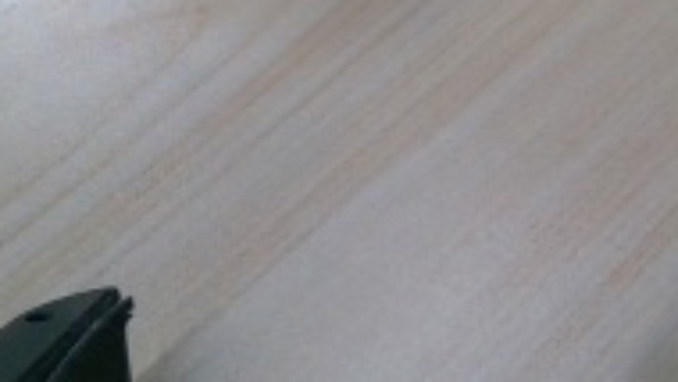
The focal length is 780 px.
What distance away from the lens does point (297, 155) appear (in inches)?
4.98

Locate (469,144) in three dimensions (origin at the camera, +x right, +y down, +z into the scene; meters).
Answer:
(0.021, -0.007, 0.126)

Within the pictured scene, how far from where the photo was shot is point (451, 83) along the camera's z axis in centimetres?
13.4

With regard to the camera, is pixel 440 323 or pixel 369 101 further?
pixel 369 101

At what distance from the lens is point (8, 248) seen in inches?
4.67

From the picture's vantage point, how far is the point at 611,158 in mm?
124

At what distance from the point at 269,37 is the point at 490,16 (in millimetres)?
40

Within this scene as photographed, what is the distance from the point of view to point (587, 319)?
0.11m

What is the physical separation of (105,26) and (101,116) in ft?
0.07

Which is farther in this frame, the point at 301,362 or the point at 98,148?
the point at 98,148

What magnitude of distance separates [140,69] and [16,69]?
22 mm

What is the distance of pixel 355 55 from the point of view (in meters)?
0.14

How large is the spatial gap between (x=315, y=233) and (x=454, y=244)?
0.069ft

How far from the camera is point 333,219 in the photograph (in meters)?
0.12

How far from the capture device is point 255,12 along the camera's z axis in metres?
0.14

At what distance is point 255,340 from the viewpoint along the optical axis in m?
0.11

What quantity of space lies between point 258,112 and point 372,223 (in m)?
0.03

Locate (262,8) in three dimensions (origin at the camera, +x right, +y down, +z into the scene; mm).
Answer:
(-14, -32, 145)

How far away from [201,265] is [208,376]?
18mm

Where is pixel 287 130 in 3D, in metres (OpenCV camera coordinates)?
(-0.008, -0.010, 0.129)
